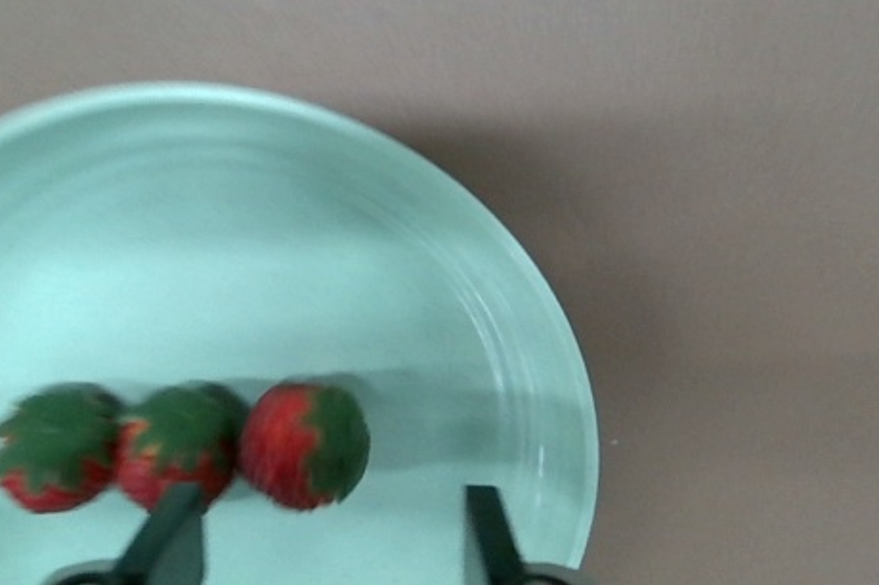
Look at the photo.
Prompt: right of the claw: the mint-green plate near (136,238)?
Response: No.

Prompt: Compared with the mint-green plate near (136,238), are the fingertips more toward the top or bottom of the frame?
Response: The fingertips are nearer the bottom of the frame than the mint-green plate near (136,238).

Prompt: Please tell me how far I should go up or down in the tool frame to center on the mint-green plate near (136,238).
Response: The gripper should go 6.1 cm up.

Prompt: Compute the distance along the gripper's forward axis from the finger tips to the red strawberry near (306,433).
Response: The red strawberry near (306,433) is 1.7 cm ahead.

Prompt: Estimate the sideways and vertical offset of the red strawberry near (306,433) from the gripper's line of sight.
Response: 0.7 cm to the left and 1.4 cm up.

